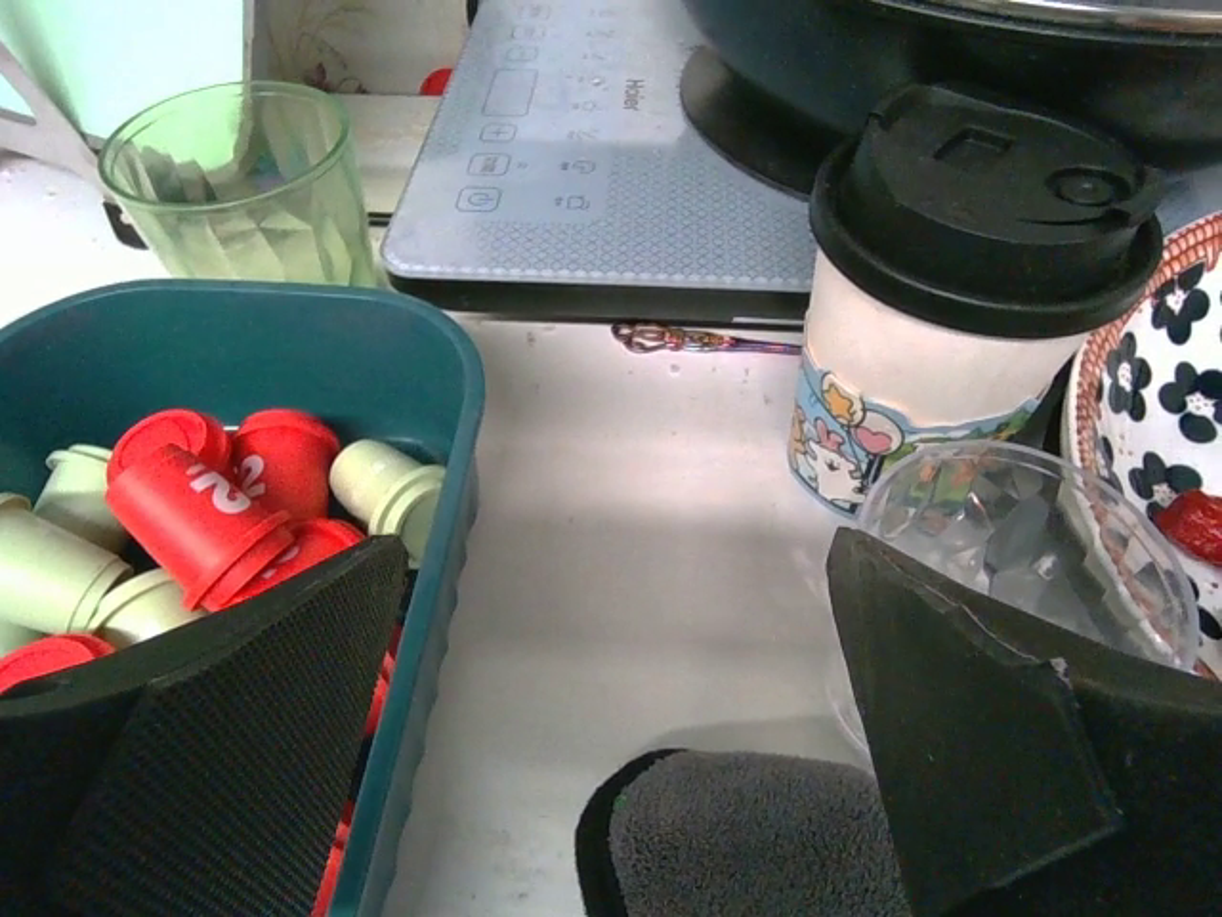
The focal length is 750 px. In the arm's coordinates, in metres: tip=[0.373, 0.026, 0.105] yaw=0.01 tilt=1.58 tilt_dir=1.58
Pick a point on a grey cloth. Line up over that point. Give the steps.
Grey cloth: at (718, 835)
Going straight down, the gripper lands at: (603, 735)
Offset right in the image ≈ 0.028 m
Offset up in the image ≈ -0.037 m
Image right, in the arm's axes = (cos(yaw), sin(yaw)) = (cos(0.01), sin(0.01)) = (1.000, 0.010)
Image up, in the arm's axes = (-sin(yaw), cos(yaw)) = (-0.010, 1.000)
Move = offset right × image right + offset up × image up = 0.028 × (1.000, 0.010) + (-0.037) × (-0.010, 1.000) = (0.028, -0.037) m
Goal = tip + move = (0.373, 0.026) + (0.028, -0.037) = (0.401, -0.011) m
Length of the move = √(0.028² + (-0.037)²) = 0.046 m
Lined up before the move (within 0.02 m)? 0.046 ≥ 0.02, so no
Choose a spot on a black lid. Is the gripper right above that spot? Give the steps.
Black lid: at (982, 214)
Going straight down, the gripper lands at: (603, 735)
Offset right in the image ≈ 0.092 m
Offset up in the image ≈ 0.075 m
Image right, in the arm's axes = (cos(yaw), sin(yaw)) = (cos(0.01), sin(0.01)) = (1.000, 0.010)
Image up, in the arm's axes = (-sin(yaw), cos(yaw)) = (-0.010, 1.000)
Move = offset right × image right + offset up × image up = 0.092 × (1.000, 0.010) + 0.075 × (-0.010, 1.000) = (0.091, 0.076) m
Goal = tip + move = (0.373, 0.026) + (0.091, 0.076) = (0.464, 0.102) m
Length of the move = √(0.091² + 0.076²) = 0.119 m
Lined up (within 0.02 m)? 0.119 ≥ 0.02, so no
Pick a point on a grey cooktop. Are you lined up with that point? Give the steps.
Grey cooktop: at (562, 176)
Going straight down, the gripper lands at: (603, 735)
Offset right in the image ≈ -0.018 m
Offset up in the image ≈ 0.214 m
Image right, in the arm's axes = (cos(yaw), sin(yaw)) = (cos(0.01), sin(0.01)) = (1.000, 0.010)
Image up, in the arm's axes = (-sin(yaw), cos(yaw)) = (-0.010, 1.000)
Move = offset right × image right + offset up × image up = -0.018 × (1.000, 0.010) + 0.214 × (-0.010, 1.000) = (-0.020, 0.214) m
Goal = tip + move = (0.373, 0.026) + (-0.020, 0.214) = (0.353, 0.240) m
Length of the move = √((-0.020)² + 0.214²) = 0.215 m
Lined up (within 0.02 m)? 0.215 ≥ 0.02, so no
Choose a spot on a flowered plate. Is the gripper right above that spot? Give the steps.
Flowered plate: at (1142, 405)
Going straight down, the gripper lands at: (603, 735)
Offset right in the image ≈ 0.174 m
Offset up in the image ≈ 0.085 m
Image right, in the arm's axes = (cos(yaw), sin(yaw)) = (cos(0.01), sin(0.01)) = (1.000, 0.010)
Image up, in the arm's axes = (-sin(yaw), cos(yaw)) = (-0.010, 1.000)
Move = offset right × image right + offset up × image up = 0.174 × (1.000, 0.010) + 0.085 × (-0.010, 1.000) = (0.173, 0.087) m
Goal = tip + move = (0.373, 0.026) + (0.173, 0.087) = (0.546, 0.113) m
Length of the move = √(0.173² + 0.087²) = 0.194 m
Lined up (within 0.02 m)? 0.194 ≥ 0.02, so no
